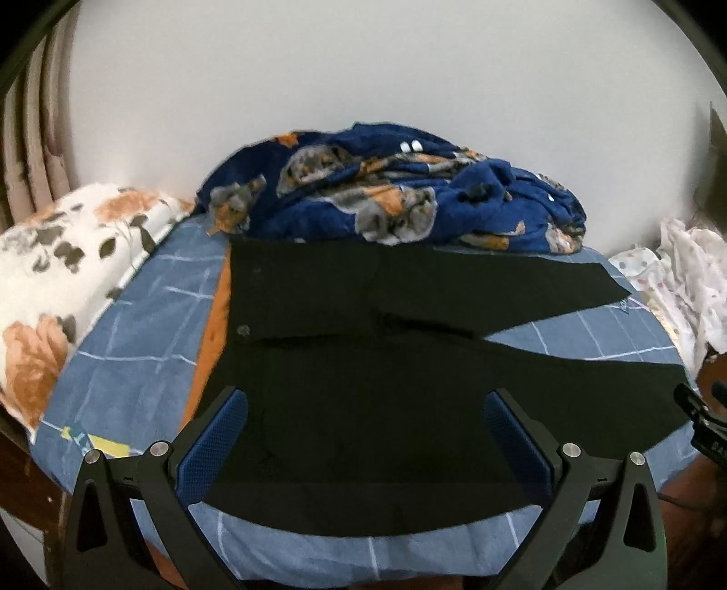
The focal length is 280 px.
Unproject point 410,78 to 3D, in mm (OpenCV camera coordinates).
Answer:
(100, -495, 449)

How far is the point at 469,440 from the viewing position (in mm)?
228

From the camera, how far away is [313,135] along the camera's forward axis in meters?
0.45

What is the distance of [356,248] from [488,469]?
0.37m

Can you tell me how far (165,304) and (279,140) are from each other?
1.192ft

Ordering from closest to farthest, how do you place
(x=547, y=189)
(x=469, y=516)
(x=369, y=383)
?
(x=469, y=516) < (x=369, y=383) < (x=547, y=189)

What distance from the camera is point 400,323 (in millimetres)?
332

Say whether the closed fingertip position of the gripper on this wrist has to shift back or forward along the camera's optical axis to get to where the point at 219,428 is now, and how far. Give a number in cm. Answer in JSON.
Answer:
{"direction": "back", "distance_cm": 4.8}

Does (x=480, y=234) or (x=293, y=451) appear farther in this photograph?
(x=480, y=234)

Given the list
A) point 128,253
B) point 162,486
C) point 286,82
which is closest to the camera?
point 162,486

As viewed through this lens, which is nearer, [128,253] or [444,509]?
[444,509]

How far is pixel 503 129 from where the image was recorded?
513 mm

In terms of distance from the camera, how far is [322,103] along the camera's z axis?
48.3 centimetres

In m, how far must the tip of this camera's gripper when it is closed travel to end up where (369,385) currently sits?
0.15

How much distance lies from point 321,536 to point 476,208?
516 millimetres

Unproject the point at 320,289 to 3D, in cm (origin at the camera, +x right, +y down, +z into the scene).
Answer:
(-5.7, -2.3, 36.5)

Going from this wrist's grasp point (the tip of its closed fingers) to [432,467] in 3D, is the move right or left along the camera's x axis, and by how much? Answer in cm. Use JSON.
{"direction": "right", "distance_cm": 6.0}

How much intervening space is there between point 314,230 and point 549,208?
524mm

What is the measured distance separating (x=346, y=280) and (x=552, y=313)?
0.34 metres

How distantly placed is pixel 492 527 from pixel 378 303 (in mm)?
288

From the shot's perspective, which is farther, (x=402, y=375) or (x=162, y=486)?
(x=402, y=375)

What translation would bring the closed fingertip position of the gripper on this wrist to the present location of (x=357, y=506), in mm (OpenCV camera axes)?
(-5, 125, 52)

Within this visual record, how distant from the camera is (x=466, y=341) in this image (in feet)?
1.03

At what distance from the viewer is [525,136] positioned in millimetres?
518

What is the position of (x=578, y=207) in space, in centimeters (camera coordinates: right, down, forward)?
(60.4, -28.2, 58.0)

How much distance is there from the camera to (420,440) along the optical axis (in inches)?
9.01

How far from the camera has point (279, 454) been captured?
210 mm
